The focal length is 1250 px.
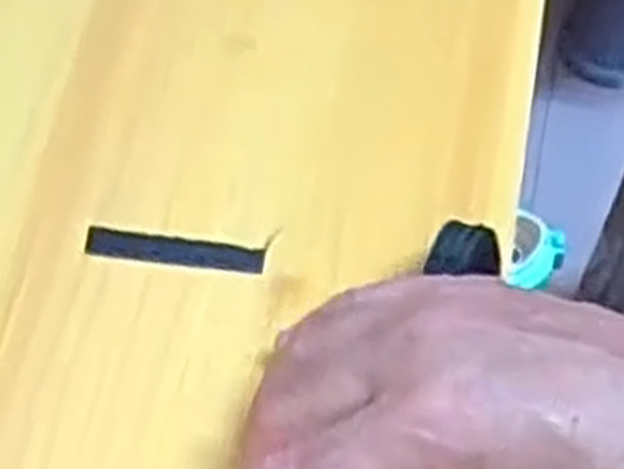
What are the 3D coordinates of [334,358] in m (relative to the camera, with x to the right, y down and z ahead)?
(0.006, 0.034, 0.341)

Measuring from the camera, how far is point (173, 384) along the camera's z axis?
39.9 centimetres

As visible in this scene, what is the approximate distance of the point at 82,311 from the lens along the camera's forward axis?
0.416m

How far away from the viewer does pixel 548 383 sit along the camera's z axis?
0.315m

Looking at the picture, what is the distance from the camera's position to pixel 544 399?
0.312 m

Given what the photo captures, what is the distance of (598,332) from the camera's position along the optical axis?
13.12 inches

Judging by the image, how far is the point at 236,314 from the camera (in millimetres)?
412

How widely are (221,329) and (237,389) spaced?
0.89 inches

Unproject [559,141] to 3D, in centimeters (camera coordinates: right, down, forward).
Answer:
(21.6, -8.0, 110.9)

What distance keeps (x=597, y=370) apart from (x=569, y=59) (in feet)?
2.563

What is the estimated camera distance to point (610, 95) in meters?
1.089

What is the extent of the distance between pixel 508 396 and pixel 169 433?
12.6 centimetres

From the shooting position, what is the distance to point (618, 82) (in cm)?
108.4

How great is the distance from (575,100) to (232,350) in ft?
2.449

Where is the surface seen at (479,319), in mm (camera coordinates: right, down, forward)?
(44, 22, 327)

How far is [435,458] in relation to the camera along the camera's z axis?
307mm
